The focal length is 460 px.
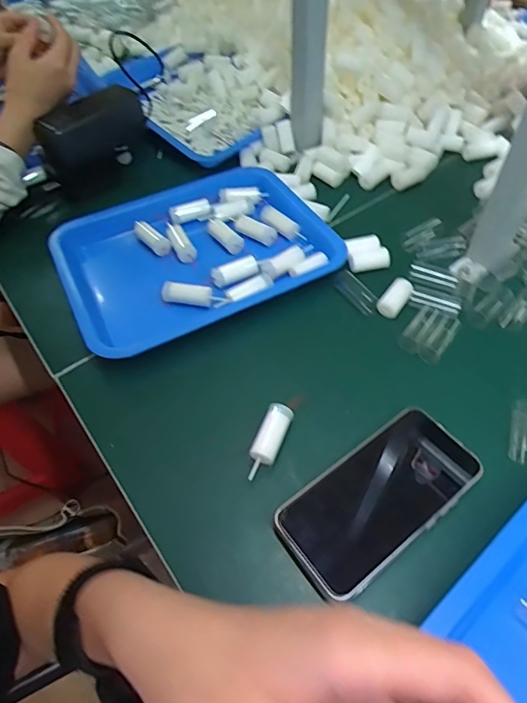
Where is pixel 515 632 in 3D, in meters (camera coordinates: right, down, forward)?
(0.163, 0.182, 0.298)

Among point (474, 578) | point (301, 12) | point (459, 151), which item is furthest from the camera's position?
point (459, 151)

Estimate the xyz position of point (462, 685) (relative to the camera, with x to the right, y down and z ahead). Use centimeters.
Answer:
(6.4, 10.7, 14.7)

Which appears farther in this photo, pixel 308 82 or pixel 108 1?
pixel 108 1

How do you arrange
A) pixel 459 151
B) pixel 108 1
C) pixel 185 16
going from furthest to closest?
1. pixel 108 1
2. pixel 185 16
3. pixel 459 151

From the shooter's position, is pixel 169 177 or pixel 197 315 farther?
pixel 169 177

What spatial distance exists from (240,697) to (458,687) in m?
0.071

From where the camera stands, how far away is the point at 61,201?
1.987 feet

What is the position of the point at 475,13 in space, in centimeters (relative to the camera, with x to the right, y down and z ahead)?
(32.1, -51.3, 69.8)

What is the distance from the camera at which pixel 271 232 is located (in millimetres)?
529

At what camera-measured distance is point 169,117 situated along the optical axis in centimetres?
68.3

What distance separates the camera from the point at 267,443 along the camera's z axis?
0.374 metres

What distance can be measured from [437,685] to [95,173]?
664 millimetres

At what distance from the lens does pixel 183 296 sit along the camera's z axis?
474 mm

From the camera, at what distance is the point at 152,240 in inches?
20.21

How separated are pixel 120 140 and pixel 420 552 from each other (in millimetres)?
607

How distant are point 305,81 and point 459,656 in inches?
24.31

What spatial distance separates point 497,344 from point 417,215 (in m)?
0.218

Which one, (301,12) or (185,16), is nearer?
(301,12)

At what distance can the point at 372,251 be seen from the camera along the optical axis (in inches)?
19.88

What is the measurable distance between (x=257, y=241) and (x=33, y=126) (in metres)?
0.308

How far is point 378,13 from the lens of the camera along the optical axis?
633 millimetres

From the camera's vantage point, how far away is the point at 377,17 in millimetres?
637
